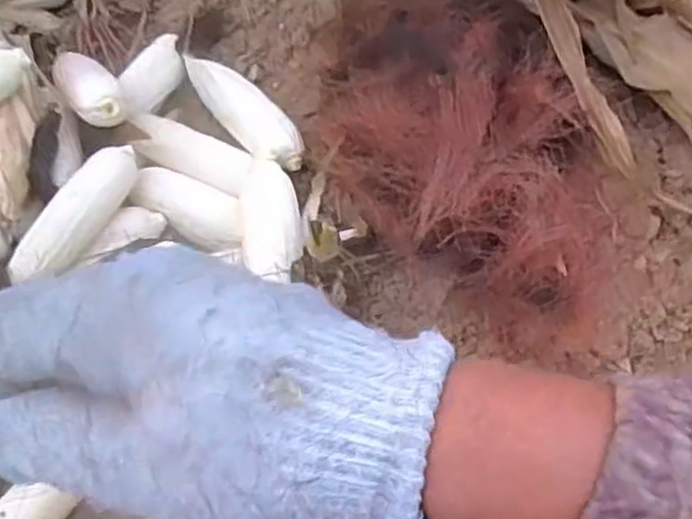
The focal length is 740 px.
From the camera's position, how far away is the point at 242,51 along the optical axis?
94.6 centimetres

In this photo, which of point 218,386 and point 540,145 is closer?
point 218,386

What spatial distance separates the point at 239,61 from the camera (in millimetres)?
943

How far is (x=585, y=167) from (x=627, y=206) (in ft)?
0.18

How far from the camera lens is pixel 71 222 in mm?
758

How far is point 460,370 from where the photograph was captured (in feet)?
0.69

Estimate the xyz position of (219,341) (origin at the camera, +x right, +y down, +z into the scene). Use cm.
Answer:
(-3.4, 2.3, 20.1)

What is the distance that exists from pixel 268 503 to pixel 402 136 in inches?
23.69

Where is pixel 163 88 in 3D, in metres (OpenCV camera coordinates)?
(-0.216, -0.198, 0.897)

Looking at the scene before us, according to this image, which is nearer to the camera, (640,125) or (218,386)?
(218,386)

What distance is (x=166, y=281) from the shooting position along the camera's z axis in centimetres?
21.2

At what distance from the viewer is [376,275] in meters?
0.81

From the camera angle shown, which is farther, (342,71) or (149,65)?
(149,65)

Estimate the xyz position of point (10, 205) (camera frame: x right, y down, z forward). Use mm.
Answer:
(-356, -55, 795)

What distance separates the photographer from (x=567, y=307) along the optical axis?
0.69 meters

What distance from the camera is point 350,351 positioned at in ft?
0.69

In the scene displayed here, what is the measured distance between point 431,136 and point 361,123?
7.6 cm

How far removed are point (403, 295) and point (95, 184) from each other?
1.126 ft

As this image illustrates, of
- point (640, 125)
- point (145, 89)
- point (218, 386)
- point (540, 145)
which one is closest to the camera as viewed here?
point (218, 386)

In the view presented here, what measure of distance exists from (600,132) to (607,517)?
0.56 m

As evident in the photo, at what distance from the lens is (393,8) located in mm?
752

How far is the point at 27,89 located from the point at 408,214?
45.9cm

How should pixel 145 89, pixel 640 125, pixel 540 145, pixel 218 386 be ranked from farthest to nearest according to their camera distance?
pixel 145 89 → pixel 640 125 → pixel 540 145 → pixel 218 386
